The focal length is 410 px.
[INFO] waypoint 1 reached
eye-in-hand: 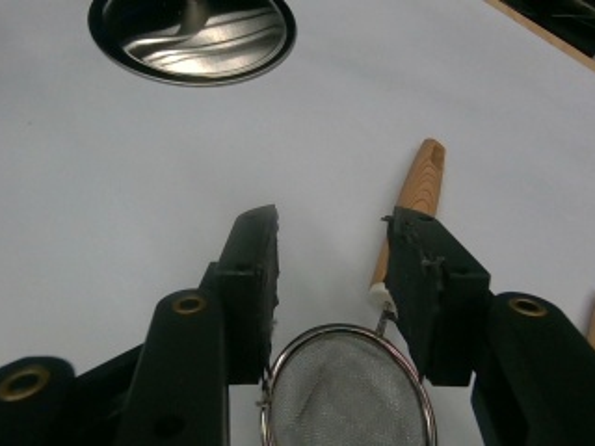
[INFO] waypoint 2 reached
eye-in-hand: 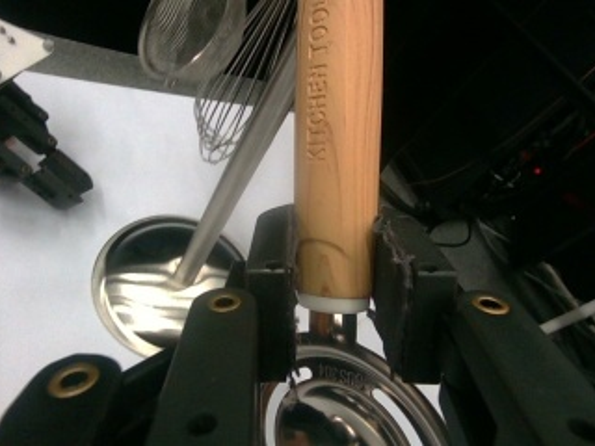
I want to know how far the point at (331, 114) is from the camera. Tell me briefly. Around 9.3 centimetres.
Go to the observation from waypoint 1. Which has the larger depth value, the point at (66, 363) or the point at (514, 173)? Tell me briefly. The point at (514, 173) sits farther back.
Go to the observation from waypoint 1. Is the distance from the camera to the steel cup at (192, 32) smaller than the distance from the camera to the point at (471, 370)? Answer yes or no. no
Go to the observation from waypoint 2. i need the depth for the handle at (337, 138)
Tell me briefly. 9.3 centimetres.
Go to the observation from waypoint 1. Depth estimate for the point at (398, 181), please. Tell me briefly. About 24.6 centimetres from the camera.
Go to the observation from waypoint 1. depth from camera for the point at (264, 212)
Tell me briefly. 10.4 centimetres or so.
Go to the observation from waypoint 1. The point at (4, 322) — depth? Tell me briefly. 17.0 centimetres.
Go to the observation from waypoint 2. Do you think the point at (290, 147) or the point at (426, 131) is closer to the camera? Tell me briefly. The point at (290, 147), it seems.
